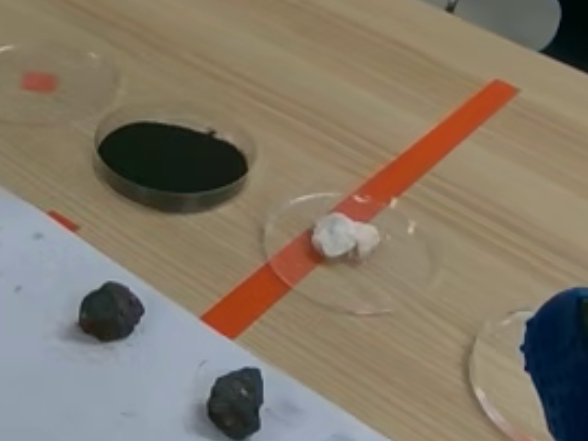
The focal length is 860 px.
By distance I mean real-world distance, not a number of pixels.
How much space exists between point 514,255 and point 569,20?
0.846 m

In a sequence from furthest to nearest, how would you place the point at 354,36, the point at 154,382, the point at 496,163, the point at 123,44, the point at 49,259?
the point at 354,36 → the point at 123,44 → the point at 496,163 → the point at 49,259 → the point at 154,382

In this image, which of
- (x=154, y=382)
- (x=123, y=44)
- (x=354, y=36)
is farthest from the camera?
(x=354, y=36)

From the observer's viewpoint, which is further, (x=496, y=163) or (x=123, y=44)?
(x=123, y=44)

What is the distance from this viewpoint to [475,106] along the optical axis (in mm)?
586

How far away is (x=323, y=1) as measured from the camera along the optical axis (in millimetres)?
670

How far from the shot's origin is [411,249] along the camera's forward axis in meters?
0.462

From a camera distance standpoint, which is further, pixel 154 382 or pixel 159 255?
pixel 159 255

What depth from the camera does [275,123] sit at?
53.3 centimetres

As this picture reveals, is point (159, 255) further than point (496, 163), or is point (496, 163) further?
point (496, 163)

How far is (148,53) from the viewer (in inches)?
22.59

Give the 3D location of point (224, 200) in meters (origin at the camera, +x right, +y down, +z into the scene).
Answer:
(-0.038, -0.010, 0.467)

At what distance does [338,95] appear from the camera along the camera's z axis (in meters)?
0.569

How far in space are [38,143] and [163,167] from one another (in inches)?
2.89

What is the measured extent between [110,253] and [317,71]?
0.227 m

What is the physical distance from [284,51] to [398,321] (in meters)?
0.253

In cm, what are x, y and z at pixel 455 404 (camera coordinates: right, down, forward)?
(7.2, 8.3, 38.4)

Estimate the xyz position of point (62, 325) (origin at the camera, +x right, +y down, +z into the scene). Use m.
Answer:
(-0.105, 0.048, 0.382)

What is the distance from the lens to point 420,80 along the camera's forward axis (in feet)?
1.970

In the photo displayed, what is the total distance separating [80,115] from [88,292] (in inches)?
5.76

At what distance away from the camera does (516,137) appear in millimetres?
563

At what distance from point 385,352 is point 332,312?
0.108ft

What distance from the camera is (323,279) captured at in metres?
0.433
